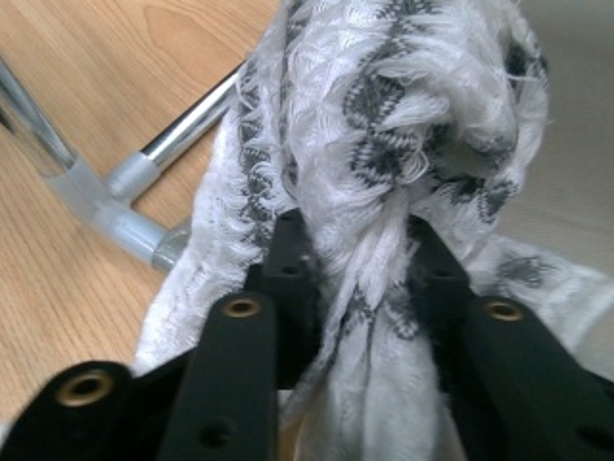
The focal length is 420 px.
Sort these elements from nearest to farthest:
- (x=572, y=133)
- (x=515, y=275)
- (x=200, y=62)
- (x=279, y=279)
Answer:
(x=279, y=279), (x=515, y=275), (x=572, y=133), (x=200, y=62)

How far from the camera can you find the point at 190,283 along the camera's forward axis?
0.321ft

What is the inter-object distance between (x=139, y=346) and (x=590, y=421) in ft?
0.280

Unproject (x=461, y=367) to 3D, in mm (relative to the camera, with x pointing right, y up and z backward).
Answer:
(26, -23, -69)

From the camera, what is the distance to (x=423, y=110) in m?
0.078

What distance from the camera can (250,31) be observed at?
0.610 feet

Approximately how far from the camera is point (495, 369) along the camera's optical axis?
58 millimetres

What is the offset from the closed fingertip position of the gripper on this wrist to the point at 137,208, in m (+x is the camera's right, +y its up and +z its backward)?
(-0.066, 0.014, -0.025)

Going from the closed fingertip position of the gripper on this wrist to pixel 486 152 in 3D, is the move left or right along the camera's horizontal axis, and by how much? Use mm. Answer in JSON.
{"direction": "right", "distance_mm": 27}

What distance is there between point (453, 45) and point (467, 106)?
0.012 meters

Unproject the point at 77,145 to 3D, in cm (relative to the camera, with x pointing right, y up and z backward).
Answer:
(-8.4, 3.1, -15.3)

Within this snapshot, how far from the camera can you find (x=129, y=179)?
0.452ft

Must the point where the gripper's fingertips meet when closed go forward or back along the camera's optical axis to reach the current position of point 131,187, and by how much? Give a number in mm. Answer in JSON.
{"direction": "forward", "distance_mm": 25}

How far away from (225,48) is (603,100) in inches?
6.01

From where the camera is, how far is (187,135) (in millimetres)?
151

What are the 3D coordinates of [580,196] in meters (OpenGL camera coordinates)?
(0.088, 0.011, -0.132)

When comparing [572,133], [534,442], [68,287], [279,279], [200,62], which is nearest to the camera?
[534,442]

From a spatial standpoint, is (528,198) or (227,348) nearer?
(227,348)

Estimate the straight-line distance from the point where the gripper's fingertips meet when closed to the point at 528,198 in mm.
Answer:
66

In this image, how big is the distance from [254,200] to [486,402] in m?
0.066

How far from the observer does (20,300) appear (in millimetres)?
122

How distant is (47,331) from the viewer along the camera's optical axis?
0.116 meters

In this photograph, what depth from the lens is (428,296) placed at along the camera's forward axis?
0.073 meters

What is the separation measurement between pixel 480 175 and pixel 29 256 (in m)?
0.131

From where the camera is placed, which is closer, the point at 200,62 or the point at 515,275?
the point at 515,275

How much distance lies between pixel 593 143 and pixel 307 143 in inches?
4.57

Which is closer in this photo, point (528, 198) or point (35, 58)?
point (528, 198)
